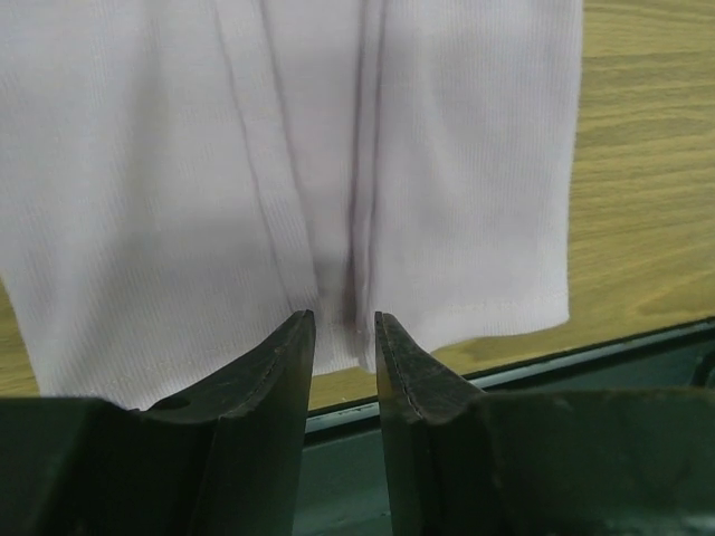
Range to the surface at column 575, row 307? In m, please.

Approximately 0.221 m.

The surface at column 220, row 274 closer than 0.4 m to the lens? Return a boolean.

True

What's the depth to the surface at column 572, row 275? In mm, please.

Approximately 211 mm.

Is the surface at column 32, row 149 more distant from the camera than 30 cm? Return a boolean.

False

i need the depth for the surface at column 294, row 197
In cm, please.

Approximately 15.3 cm.

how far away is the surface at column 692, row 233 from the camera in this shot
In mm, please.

Approximately 225 mm.

